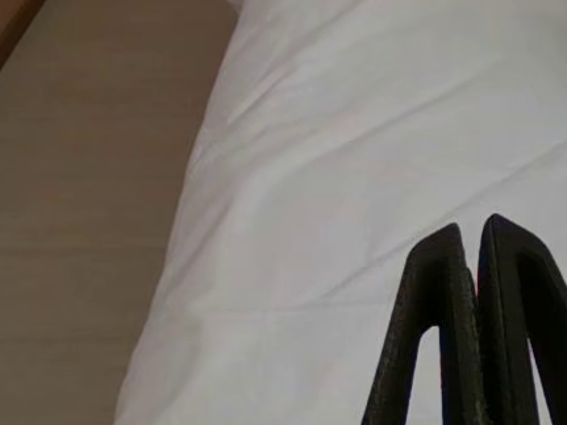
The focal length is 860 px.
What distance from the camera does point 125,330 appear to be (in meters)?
1.312

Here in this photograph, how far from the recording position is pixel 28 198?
160.6 cm

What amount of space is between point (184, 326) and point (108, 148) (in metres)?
1.261

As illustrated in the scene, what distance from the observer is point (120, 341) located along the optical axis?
4.259ft

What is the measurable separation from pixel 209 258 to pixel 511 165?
0.207 metres

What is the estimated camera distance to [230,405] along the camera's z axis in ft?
1.434

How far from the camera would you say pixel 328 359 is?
1.468 ft

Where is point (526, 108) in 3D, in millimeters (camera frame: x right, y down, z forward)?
(177, -76, 612)

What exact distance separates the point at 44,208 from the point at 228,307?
3.772 feet

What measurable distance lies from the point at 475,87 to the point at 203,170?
211 mm

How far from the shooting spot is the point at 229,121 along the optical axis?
2.183 ft

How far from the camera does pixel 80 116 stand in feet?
5.940

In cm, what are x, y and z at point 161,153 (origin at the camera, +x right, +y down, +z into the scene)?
(-22.3, -10.8, 166.6)

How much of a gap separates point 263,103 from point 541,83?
21.0 cm

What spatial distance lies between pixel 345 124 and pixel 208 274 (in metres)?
0.167

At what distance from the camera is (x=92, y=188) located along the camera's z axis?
1606 mm

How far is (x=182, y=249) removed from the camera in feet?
1.837

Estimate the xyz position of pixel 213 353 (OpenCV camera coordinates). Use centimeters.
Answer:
(-3.6, 7.6, 46.4)
